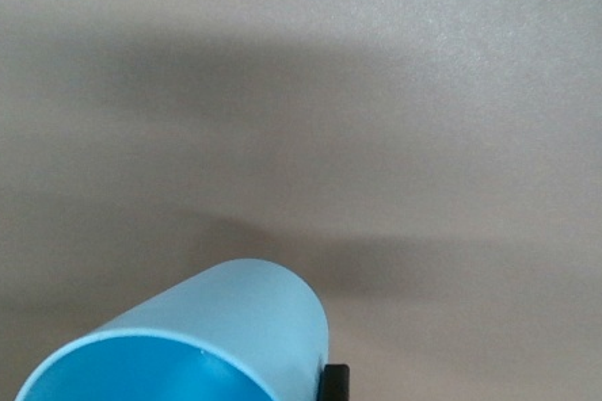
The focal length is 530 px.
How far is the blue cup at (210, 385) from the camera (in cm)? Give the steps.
True size ~ 7.3 cm
Edge pixels: (27, 379), (316, 390)
Apparent size = sqrt((316 - 27)**2 + (390 - 379)**2) = 289 px
Distance = focal length * true size / apparent size = 530 * 7.3 / 289 = 13.4 cm
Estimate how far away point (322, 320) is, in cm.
19.7
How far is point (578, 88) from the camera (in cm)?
23.3
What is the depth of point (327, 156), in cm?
24.2
